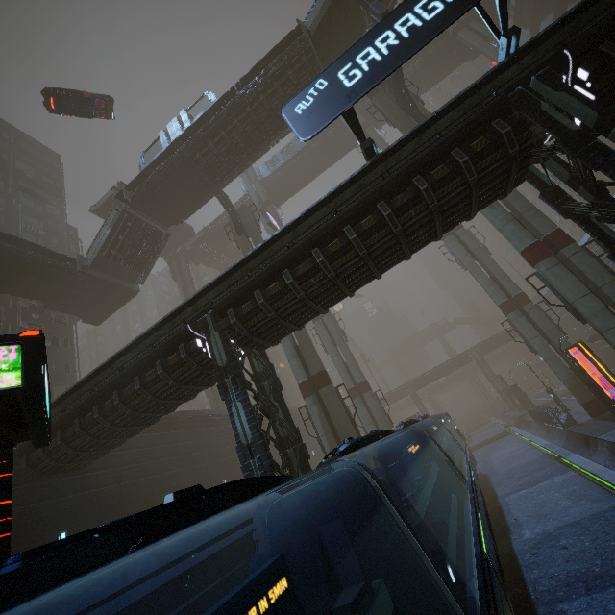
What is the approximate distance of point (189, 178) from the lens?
2606cm

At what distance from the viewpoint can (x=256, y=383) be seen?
45.6ft

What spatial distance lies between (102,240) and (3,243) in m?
6.15

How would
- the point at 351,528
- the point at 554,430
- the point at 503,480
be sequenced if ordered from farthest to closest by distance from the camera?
the point at 554,430 > the point at 503,480 > the point at 351,528

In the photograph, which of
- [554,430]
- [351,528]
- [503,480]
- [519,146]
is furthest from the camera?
[554,430]

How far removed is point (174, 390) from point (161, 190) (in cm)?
1944

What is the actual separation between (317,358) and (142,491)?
13.9m

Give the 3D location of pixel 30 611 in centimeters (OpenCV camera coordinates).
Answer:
(-1166, 1279, 1293)

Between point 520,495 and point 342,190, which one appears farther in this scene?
point 520,495

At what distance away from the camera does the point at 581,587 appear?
30.2 feet

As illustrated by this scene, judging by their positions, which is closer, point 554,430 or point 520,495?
point 520,495

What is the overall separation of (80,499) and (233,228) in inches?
844

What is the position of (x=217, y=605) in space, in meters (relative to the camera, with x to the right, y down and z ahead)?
(-0.53, 1.75, 1.80)

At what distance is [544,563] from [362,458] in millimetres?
8643

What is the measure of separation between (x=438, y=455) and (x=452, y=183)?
9.72 meters

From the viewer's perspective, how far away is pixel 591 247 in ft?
108

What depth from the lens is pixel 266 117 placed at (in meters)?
23.4

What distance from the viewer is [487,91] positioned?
9.45 m

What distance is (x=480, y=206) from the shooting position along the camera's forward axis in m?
11.2

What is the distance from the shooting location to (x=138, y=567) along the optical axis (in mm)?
16984

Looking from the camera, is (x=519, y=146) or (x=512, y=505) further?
(x=512, y=505)

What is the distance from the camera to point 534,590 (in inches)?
396

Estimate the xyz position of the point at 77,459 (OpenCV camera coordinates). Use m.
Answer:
(-11.44, 7.57, 15.29)
